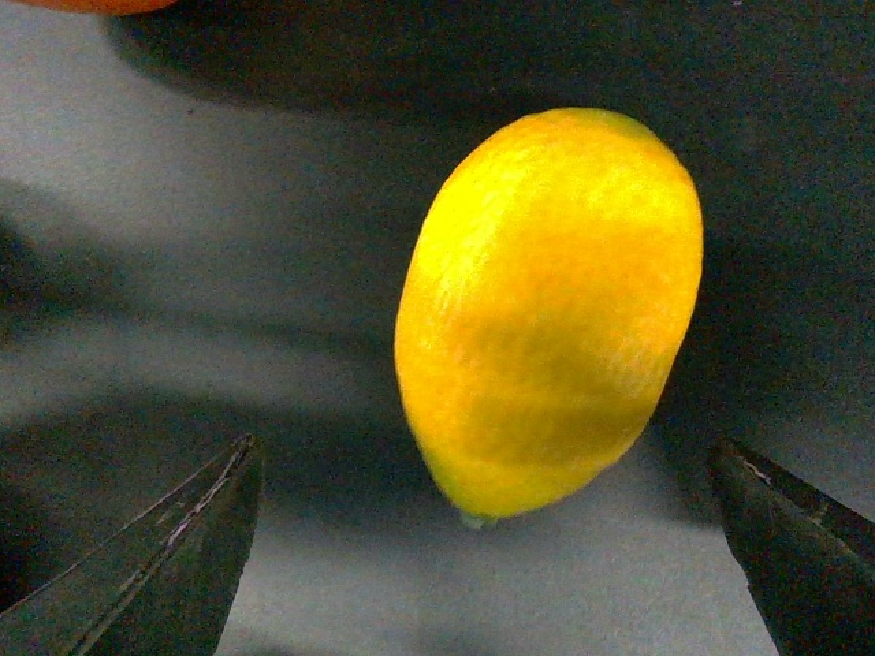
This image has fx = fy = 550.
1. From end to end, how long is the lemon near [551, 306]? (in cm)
7.8 centimeters
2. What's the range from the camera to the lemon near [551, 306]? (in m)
0.087 meters
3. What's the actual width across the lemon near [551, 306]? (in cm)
5.0 centimeters
